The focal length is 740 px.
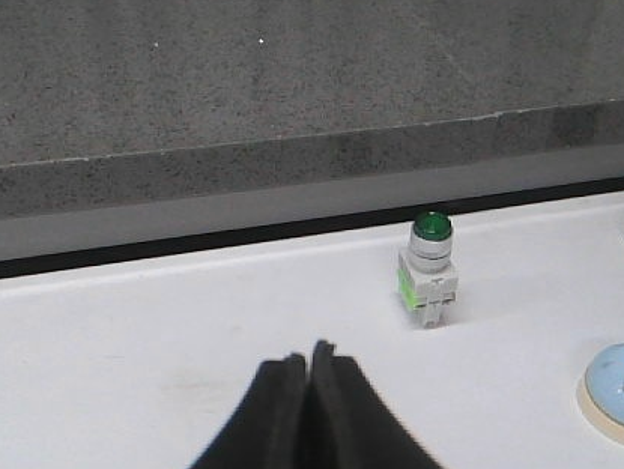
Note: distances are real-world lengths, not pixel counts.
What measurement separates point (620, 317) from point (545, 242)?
8.5 cm

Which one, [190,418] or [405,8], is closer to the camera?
[190,418]

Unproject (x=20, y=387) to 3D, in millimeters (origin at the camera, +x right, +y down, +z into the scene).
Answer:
(-178, 93, 450)

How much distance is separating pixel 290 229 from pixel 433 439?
0.669 feet

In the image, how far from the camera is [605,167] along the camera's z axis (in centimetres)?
61.7

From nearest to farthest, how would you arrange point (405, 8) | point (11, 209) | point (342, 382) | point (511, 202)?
point (342, 382)
point (11, 209)
point (511, 202)
point (405, 8)

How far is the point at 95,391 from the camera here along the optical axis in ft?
1.476

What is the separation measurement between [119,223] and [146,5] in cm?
24.9

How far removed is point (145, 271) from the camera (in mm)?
533

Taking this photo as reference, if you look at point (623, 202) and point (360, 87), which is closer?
point (360, 87)

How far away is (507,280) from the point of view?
1.780ft

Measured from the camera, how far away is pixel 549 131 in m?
0.560

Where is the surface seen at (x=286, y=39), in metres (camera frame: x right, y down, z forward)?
(-0.022, -0.165, 0.625)

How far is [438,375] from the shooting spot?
47.2 cm

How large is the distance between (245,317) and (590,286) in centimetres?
25.1

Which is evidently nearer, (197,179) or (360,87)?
(197,179)

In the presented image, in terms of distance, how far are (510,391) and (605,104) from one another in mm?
237

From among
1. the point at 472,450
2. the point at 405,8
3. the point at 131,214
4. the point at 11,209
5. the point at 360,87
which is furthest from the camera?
the point at 405,8

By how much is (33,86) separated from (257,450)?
0.516 m

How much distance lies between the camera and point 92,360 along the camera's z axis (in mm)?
469

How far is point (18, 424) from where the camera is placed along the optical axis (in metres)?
0.429

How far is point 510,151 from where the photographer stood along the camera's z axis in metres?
0.563

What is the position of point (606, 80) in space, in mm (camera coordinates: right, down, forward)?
(231, -121, 585)
